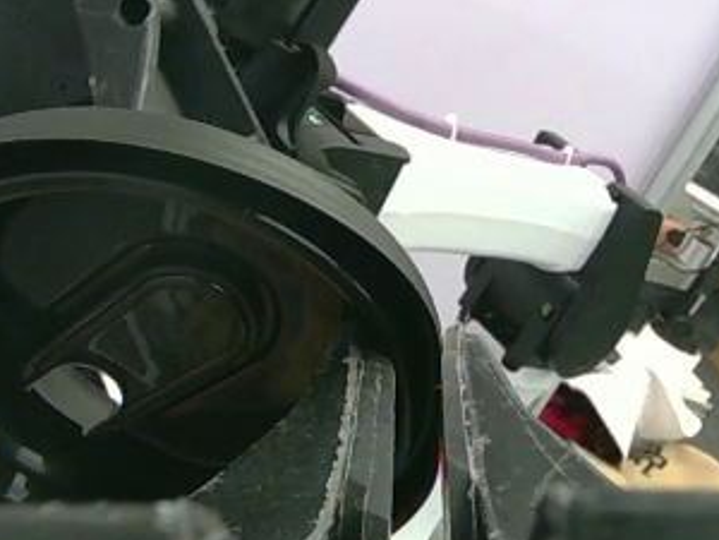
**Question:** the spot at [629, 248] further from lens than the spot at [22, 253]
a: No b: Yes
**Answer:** b

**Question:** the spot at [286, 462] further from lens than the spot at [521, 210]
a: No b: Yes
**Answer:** a

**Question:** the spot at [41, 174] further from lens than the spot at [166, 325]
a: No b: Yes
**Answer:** a

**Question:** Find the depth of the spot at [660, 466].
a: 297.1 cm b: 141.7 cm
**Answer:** b

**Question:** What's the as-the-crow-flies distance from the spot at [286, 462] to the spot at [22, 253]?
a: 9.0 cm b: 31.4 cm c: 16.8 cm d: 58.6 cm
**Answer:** a

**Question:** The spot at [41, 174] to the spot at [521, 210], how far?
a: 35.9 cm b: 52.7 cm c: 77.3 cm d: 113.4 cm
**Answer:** a

